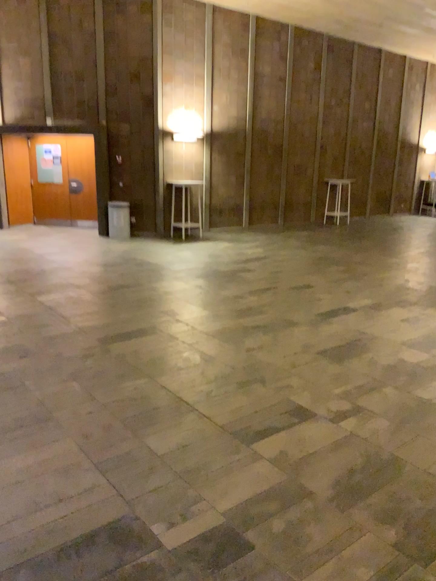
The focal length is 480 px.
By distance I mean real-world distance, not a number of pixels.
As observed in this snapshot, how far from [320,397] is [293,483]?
101cm

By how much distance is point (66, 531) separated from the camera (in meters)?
2.06

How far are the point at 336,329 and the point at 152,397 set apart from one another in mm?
2142

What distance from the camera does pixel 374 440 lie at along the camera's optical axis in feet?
9.22

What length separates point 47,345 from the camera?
4180 mm

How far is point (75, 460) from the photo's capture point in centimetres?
256

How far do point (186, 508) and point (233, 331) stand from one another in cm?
246

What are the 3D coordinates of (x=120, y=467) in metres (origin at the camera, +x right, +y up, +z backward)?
(-0.50, -0.96, -2.51)

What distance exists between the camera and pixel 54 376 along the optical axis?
3.57 meters

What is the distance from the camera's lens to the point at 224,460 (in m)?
2.59

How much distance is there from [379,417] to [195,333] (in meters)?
1.95

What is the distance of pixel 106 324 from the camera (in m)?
4.72

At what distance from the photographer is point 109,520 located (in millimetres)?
2143

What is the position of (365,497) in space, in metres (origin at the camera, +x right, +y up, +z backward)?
(0.71, -1.03, -2.32)

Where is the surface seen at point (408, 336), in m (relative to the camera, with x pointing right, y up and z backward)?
(1.80, -0.49, -4.54)

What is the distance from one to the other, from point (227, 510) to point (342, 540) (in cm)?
52

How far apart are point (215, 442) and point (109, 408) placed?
0.78m

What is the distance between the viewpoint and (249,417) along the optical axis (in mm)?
3057
